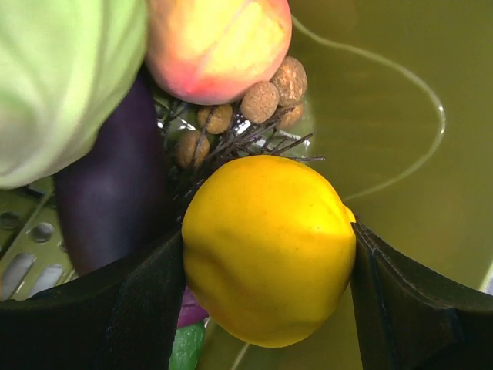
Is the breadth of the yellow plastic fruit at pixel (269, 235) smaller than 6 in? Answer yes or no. Yes.
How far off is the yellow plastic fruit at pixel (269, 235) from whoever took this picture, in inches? 4.2
